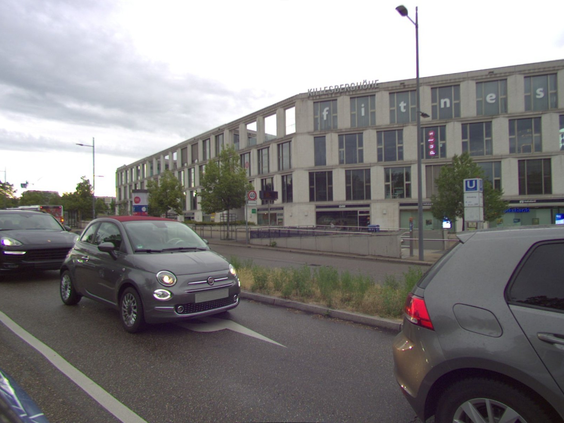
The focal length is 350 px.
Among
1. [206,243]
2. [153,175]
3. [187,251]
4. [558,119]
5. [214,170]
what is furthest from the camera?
[153,175]

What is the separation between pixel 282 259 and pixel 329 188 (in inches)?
1164

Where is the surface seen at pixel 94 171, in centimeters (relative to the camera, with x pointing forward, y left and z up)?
(3992, 2108, 436)

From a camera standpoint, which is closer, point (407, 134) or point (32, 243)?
point (32, 243)

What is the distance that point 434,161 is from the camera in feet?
118

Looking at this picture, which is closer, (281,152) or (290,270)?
(290,270)

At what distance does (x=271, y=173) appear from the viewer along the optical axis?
44590mm

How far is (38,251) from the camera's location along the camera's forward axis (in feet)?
27.0

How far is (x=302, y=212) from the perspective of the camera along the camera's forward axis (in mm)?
40426

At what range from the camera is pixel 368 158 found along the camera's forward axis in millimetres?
38235

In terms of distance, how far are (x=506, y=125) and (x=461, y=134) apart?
13.2ft

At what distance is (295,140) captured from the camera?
40.9 meters

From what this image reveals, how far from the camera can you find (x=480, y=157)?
114 feet

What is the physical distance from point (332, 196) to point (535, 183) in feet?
64.5

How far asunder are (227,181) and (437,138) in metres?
23.9

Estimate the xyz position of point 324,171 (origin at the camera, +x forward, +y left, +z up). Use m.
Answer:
(39.87, -4.81, 4.37)

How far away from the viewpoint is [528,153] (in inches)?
1314

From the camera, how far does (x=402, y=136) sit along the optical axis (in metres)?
37.5

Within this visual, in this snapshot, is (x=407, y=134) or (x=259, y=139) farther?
(x=259, y=139)

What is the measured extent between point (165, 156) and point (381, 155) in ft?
157

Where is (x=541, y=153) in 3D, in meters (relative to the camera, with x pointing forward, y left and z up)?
(33.12, -24.71, 5.32)

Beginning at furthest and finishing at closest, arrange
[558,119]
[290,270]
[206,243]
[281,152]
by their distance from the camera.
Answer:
1. [281,152]
2. [558,119]
3. [290,270]
4. [206,243]

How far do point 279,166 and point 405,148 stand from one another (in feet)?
49.7
